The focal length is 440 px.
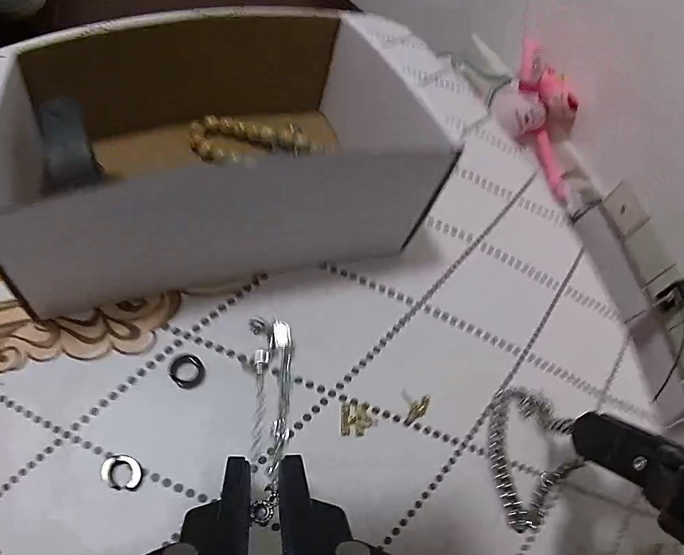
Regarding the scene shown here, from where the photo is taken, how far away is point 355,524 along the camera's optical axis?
0.15 meters

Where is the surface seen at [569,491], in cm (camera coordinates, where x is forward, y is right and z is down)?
(17.9, 12.0, 9.9)

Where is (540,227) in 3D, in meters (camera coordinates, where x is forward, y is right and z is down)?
(0.273, 0.134, -0.038)

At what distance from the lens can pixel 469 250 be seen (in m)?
0.24

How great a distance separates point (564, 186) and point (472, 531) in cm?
77.0

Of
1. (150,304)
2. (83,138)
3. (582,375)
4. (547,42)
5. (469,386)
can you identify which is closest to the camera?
(83,138)

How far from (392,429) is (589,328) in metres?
0.15

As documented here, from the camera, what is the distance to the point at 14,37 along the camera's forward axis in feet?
3.39

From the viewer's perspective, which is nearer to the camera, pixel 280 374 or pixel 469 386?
pixel 280 374

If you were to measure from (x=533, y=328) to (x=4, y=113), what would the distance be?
0.909ft

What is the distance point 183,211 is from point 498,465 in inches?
6.63

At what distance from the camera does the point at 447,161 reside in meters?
0.17

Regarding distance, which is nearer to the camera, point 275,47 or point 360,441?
point 360,441

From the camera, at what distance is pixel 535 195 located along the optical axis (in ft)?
0.96

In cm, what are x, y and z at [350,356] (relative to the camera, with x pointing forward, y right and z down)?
(18.5, 0.4, 3.4)

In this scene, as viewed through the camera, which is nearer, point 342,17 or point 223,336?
point 223,336

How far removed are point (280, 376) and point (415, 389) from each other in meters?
0.06

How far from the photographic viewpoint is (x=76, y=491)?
12.4 centimetres

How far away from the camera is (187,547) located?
0.07 metres

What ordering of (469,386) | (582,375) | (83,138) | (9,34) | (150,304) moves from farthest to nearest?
1. (9,34)
2. (582,375)
3. (469,386)
4. (150,304)
5. (83,138)

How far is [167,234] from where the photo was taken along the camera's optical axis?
5.81 inches

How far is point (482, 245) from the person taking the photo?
0.807 ft

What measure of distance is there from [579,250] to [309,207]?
0.688ft
